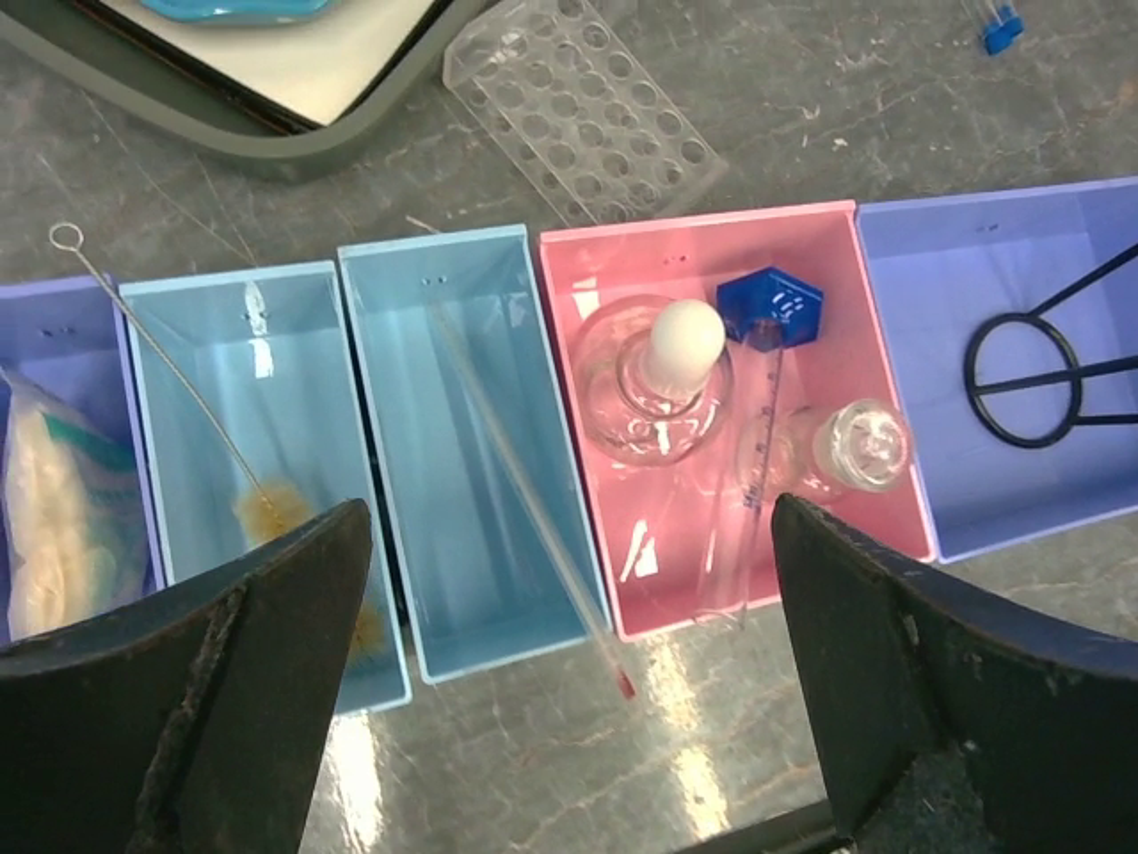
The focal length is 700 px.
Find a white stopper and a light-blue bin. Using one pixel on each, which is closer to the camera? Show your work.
White stopper: at (689, 337), depth: about 24.8 cm
Light-blue bin: at (488, 600), depth: about 33.0 cm
Comparison: 24.8 < 33.0
Closer to the camera: white stopper
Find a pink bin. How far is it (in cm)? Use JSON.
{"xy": [649, 511], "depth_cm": 35.2}
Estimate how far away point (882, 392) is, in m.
0.319
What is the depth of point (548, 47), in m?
0.341
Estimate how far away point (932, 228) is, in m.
0.361
